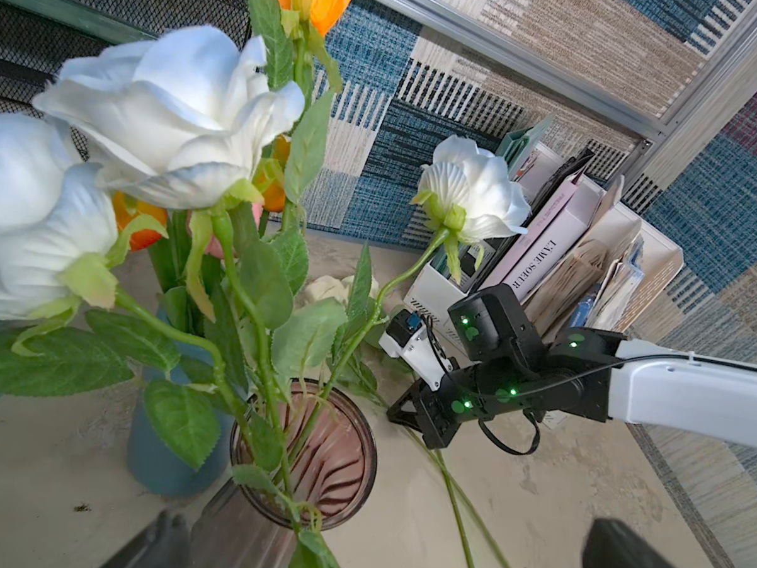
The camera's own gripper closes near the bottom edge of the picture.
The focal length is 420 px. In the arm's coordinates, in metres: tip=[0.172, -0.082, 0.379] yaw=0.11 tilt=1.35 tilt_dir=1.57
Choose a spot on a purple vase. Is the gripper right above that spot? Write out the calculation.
Purple vase: at (228, 550)
Spot straight below the gripper: below the image
Gap right in the image: about -0.009 m
Gap up in the image: about 0.085 m
Image right, in the arm's axes = (cos(yaw), sin(yaw)) = (cos(0.11), sin(0.11)) = (0.994, 0.110)
Image up, in the arm's axes = (-sin(yaw), cos(yaw)) = (-0.110, 0.994)
Move = gap right * image right + gap up * image up = -0.009 * (0.994, 0.110) + 0.085 * (-0.110, 0.994) = (-0.018, 0.084) m
New position = tip + move = (0.172, -0.082) + (-0.018, 0.084) = (0.154, 0.002) m
Distance to move = sqrt((-0.018)^2 + 0.084^2) = 0.086 m
Lined up (within 0.02 m)? 0.086 >= 0.02, so no
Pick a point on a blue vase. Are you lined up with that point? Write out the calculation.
Blue vase: at (153, 471)
Spot straight below the gripper: below the image
Gap right in the image: about -0.085 m
Gap up in the image: about 0.152 m
Image right, in the arm's axes = (cos(yaw), sin(yaw)) = (cos(0.11), sin(0.11)) = (0.994, 0.110)
Image up, in the arm's axes = (-sin(yaw), cos(yaw)) = (-0.110, 0.994)
Move = gap right * image right + gap up * image up = -0.085 * (0.994, 0.110) + 0.152 * (-0.110, 0.994) = (-0.101, 0.142) m
New position = tip + move = (0.172, -0.082) + (-0.101, 0.142) = (0.071, 0.060) m
Distance to move = sqrt((-0.101)^2 + 0.142^2) = 0.174 m
Lined up (within 0.02 m)? 0.174 >= 0.02, so no
